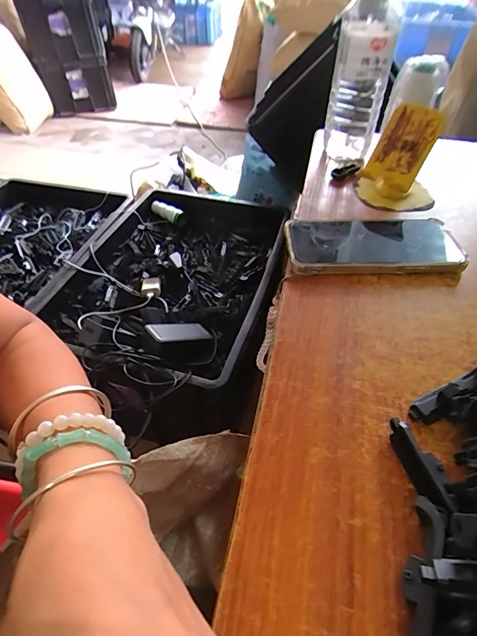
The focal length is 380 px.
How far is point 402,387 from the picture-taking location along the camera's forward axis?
0.911 feet

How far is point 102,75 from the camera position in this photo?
230.8cm

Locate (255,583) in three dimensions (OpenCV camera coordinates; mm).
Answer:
(8, 134, 192)

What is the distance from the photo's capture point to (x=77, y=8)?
6.920ft

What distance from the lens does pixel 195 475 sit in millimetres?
283

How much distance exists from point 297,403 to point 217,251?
2.431ft

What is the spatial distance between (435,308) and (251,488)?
0.230 metres

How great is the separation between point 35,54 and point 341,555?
285.4cm

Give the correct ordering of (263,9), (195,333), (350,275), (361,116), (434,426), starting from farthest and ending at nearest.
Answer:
(263,9), (195,333), (361,116), (350,275), (434,426)

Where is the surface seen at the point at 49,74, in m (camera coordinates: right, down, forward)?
(-1.114, -1.436, 2.240)

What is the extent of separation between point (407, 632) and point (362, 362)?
0.160 meters

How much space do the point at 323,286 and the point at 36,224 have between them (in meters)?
0.938

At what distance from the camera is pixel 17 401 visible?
0.790 feet

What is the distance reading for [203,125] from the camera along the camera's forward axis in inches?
90.93

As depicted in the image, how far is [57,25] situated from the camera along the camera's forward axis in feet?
7.049

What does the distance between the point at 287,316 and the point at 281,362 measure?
48mm

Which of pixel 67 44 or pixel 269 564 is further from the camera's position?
pixel 67 44

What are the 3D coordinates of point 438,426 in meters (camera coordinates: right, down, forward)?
(0.135, 0.073, 0.256)

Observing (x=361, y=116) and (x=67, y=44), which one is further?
(x=67, y=44)

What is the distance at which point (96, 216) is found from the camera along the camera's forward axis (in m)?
1.038

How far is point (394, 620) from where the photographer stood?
18.3 centimetres

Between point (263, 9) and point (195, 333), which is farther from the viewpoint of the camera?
point (263, 9)

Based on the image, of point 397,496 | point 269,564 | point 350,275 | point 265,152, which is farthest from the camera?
point 265,152
